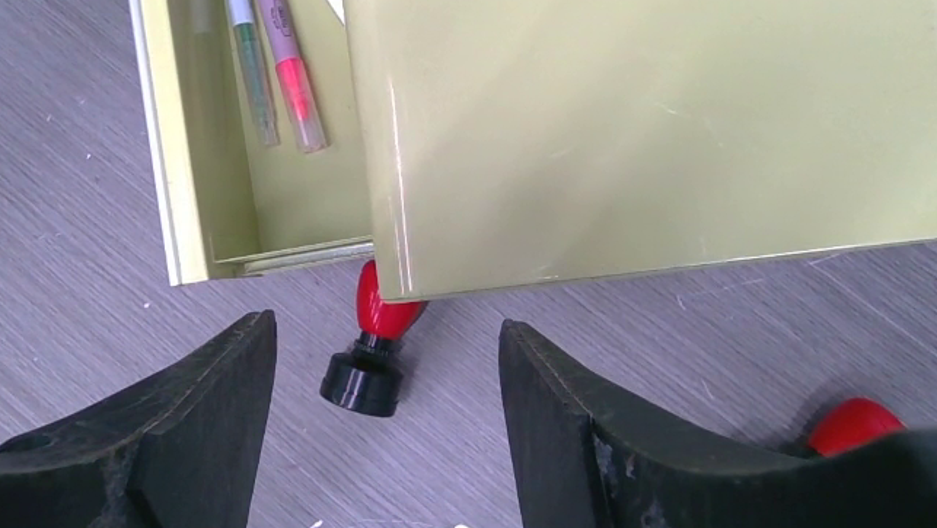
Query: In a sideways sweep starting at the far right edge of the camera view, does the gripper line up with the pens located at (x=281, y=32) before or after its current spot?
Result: after
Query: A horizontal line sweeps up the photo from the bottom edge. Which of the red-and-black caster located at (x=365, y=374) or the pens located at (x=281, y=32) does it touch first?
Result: the red-and-black caster
